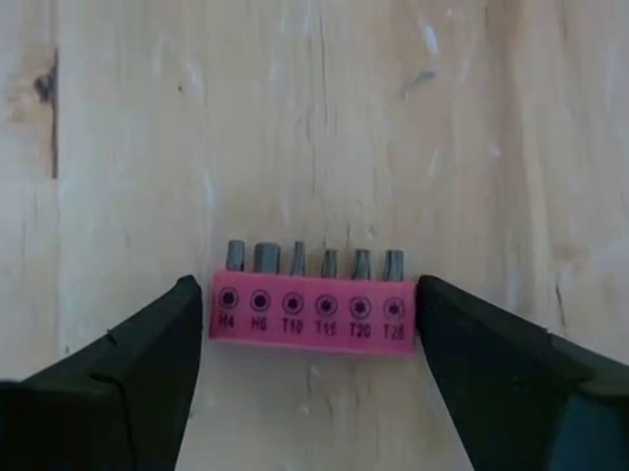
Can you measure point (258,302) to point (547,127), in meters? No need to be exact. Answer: roughly 0.09 m
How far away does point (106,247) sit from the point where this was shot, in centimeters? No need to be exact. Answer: roughly 11 cm
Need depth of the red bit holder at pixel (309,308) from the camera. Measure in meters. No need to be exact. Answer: roughly 0.10 m
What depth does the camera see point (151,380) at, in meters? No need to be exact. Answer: roughly 0.07 m
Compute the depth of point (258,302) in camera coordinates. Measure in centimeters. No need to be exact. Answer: roughly 10 cm
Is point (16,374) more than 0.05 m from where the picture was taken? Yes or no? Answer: yes
